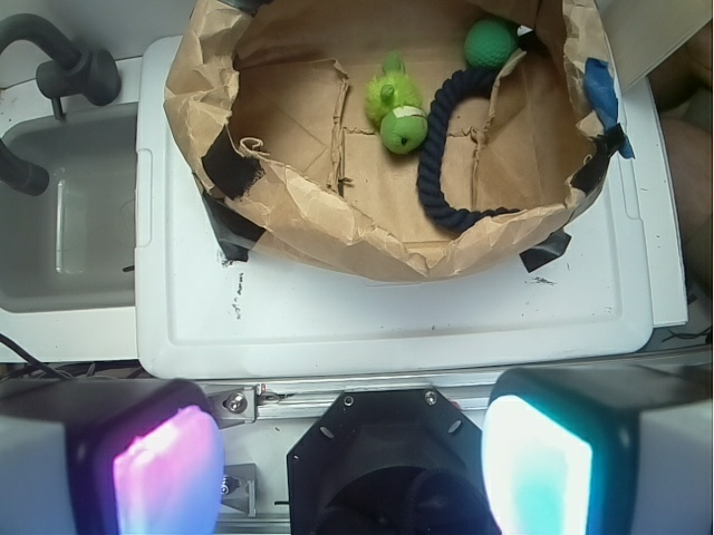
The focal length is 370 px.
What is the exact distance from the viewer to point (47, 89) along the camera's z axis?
1.040 feet

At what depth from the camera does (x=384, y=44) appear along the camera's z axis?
297 millimetres

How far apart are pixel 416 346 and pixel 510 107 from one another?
20.4 cm

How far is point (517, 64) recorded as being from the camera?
0.276 meters

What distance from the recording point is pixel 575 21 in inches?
7.52

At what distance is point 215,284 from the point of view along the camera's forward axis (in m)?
0.299

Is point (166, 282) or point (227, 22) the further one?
point (166, 282)

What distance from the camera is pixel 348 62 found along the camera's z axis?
0.987 ft

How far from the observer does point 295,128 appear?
299mm

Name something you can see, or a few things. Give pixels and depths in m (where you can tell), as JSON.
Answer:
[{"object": "grey sink", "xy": [66, 212], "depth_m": 0.384}, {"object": "blue rope", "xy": [431, 187]}]

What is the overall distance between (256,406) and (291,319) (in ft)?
0.243

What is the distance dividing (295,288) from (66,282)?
26.2 centimetres

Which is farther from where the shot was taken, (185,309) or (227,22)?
(185,309)

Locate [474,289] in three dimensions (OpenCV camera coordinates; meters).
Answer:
(0.104, 0.013, 0.283)

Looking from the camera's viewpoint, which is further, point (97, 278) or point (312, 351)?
point (97, 278)

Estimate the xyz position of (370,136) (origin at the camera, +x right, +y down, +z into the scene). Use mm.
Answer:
(25, -110, 294)

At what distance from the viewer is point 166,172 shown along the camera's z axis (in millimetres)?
312

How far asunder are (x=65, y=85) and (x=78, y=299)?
0.198 meters
